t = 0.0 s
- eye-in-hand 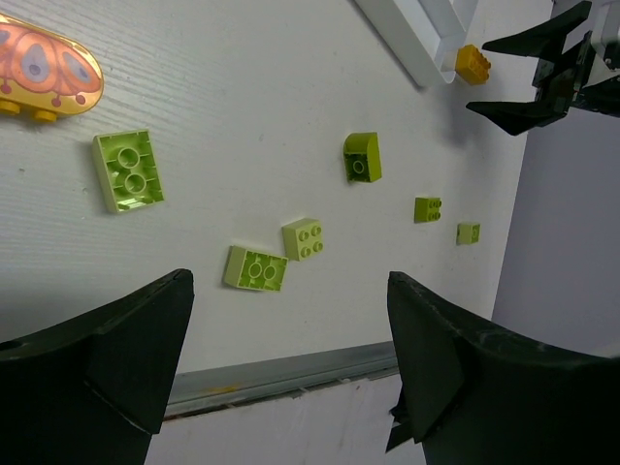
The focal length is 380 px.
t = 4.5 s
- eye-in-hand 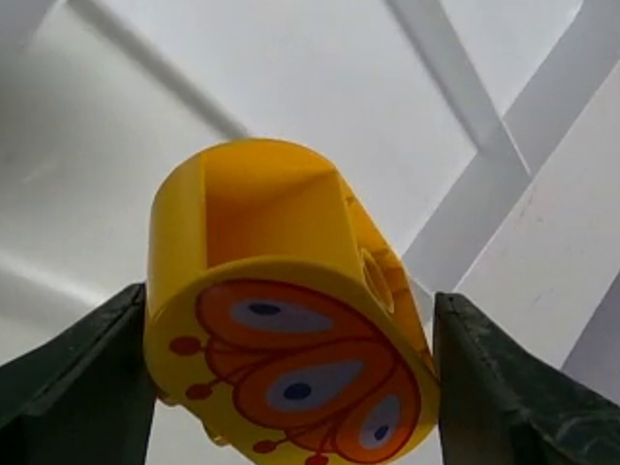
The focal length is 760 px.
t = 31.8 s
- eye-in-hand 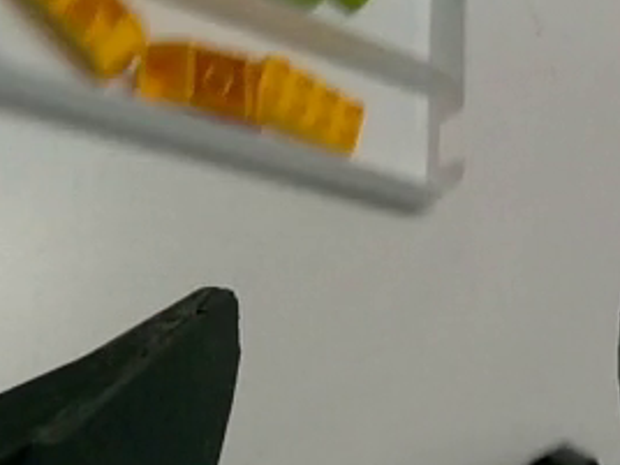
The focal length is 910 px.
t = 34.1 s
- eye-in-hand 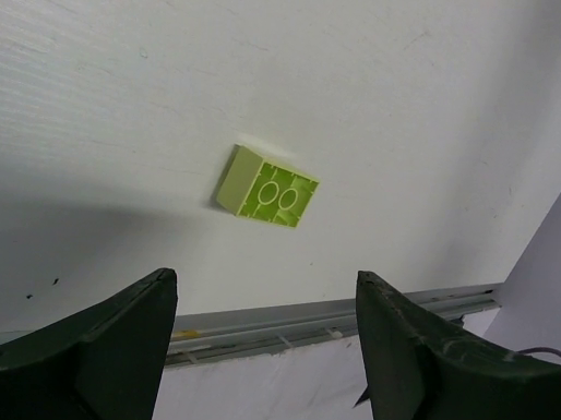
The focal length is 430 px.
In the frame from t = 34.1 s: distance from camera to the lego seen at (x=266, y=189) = 217 millimeters.
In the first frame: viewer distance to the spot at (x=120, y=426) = 91 millimeters.
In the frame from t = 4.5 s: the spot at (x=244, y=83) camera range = 262 millimeters.
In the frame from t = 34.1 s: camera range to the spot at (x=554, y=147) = 549 millimeters.
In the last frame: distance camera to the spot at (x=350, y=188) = 300 millimeters.
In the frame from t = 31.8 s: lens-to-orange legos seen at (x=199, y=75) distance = 441 millimeters.
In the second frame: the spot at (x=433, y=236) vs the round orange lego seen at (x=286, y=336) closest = The round orange lego seen at (x=286, y=336).
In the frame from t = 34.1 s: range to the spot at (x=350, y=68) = 246 millimeters.
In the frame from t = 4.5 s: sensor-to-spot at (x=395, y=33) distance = 304 millimeters.
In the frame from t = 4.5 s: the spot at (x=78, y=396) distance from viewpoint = 98 millimeters.
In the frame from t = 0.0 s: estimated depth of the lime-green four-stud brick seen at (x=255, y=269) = 317 millimeters.
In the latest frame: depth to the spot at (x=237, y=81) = 201 millimeters.
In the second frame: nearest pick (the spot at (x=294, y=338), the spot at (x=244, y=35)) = The spot at (x=294, y=338).
